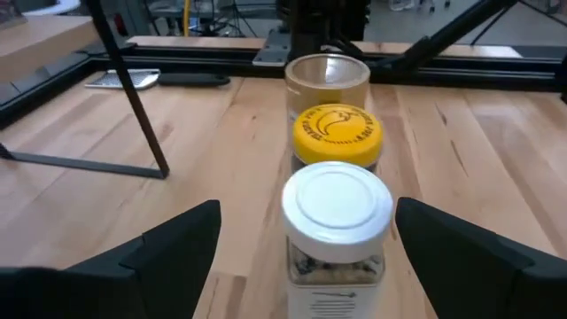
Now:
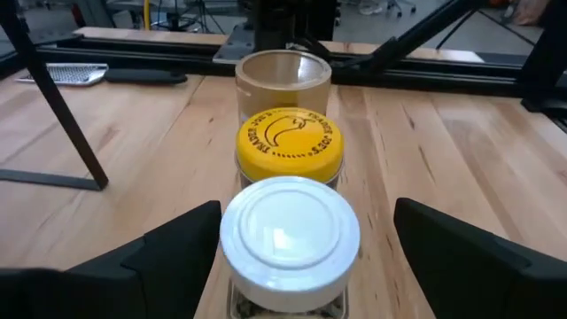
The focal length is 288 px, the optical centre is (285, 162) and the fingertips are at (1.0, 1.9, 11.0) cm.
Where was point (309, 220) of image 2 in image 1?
[351, 196]
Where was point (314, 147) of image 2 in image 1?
[359, 135]
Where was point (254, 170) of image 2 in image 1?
[309, 154]
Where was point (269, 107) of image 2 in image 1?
[317, 104]
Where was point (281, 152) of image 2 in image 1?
[331, 140]
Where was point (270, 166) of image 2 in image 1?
[323, 150]
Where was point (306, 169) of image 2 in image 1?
[352, 153]
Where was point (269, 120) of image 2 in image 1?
[319, 114]
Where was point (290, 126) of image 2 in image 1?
[337, 119]
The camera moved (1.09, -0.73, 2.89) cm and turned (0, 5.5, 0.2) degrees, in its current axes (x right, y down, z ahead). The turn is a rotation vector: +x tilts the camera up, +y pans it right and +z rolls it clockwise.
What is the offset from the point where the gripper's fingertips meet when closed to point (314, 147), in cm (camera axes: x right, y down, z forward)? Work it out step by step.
In image 1: (359, 135)
Lens distortion: small
Corrected for the turn = (359, 135) rotated by (0, -5.5, -0.2) degrees = (330, 135)
Shift in x = 330 − 314 = 16 px
Pixels from centre = 330 − 285 = 45 px
Depth = (focal length × move right − pixels from centre × move ahead) ÷ shift = (288 × 1.09 − 45 × 2.89) ÷ 16 = (313.92 − 130.05) ÷ 16 = 183.87 ÷ 16 = 11.5 cm
Right of the camera = (x − centre x) × depth ÷ focal length = (314 − 285) × 11.5 ÷ 288 = 1.2 cm
Down from the camera = (y − centre y) × depth ÷ focal length = (147 − 162) × 11.5 ÷ 288 = -0.6 cm
Offset = (right, down, depth) − fingertips = (1.2, -0.6, 11.5) − (1.0, 1.9, 11.0) = (0.2, -2.5, 0.5) cm
Between the fingers? no
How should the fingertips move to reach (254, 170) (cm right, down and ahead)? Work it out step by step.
In image 1: (309, 154)
Lens distortion: small
Corrected for the turn = (309, 154) rotated by (0, -5.5, -0.2) degrees = (281, 154)
Shift in x = 281 − 254 = 27 px
Pixels from centre = 281 − 285 = -4 px
Depth = (focal length × move right − pixels from centre × move ahead) ÷ shift = (288 × 1.09 − (-4) × 2.89) ÷ 27 = (313.92 − (-11.56)) ÷ 27 = 325.48 ÷ 27 = 12.1 cm
Right of the camera = (x − centre x) × depth ÷ focal length = (254 − 285) × 12.1 ÷ 288 = -1.3 cm
Down from the camera = (y − centre y) × depth ÷ focal length = (170 − 162) × 12.1 ÷ 288 = 0.3 cm
Offset = (right, down, depth) − fingertips = (-1.3, 0.3, 12.1) − (1.0, 1.9, 11.0) = (-2.3, -1.6, 1.1) cm
Between the fingers? no
